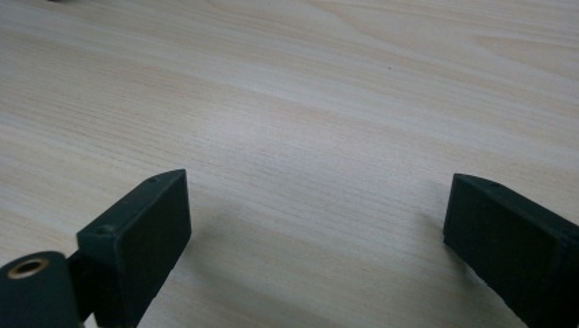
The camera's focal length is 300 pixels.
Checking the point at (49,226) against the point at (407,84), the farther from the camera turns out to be the point at (407,84).
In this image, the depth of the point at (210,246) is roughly 0.14 m.
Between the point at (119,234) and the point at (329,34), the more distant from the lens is the point at (329,34).
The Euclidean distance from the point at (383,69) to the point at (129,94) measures 0.16 m.
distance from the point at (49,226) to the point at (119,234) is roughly 0.12 m
